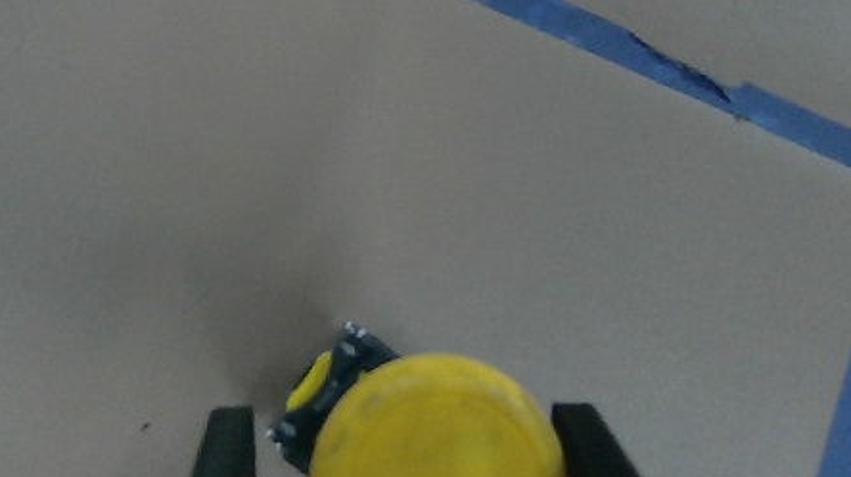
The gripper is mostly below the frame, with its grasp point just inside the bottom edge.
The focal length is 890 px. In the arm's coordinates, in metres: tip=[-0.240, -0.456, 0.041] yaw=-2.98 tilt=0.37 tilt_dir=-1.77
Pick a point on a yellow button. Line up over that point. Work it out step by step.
Yellow button: at (437, 468)
Where the gripper would land: (400, 454)
Gap right in the picture ≈ 0.001 m
Gap up in the picture ≈ 0.000 m
Picture right, in the arm's axes = (cos(yaw), sin(yaw)) = (cos(-2.98), sin(-2.98)) = (-0.987, -0.161)
Picture up, in the arm's axes = (-sin(yaw), cos(yaw)) = (0.161, -0.987)
Move = gap right × picture right + gap up × picture up = 0.001 × (-0.987, -0.161) + 0.000 × (0.161, -0.987) = (-0.001, 0.000) m
New position = tip + move = (-0.240, -0.456) + (-0.001, 0.000) = (-0.241, -0.456) m
Length of the move = √((-0.001)² + 0.000²) = 0.001 m
Lined up to begin with (within 0.02 m)? 0.001 < 0.02, so yes
